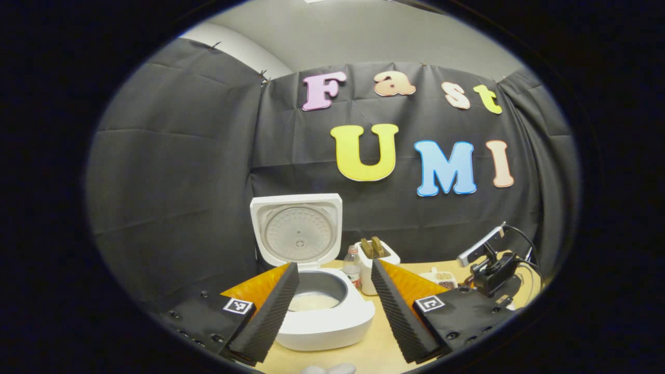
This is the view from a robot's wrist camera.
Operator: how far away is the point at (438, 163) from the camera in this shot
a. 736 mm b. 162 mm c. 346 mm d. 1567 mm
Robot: a
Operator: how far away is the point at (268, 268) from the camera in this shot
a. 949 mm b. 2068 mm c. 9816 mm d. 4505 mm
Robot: a
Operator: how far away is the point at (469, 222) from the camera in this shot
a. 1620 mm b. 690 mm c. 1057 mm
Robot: b
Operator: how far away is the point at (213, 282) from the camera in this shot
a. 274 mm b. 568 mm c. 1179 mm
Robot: b
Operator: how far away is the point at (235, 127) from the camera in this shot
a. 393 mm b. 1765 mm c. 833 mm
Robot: c
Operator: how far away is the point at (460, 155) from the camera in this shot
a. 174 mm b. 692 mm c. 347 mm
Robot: b
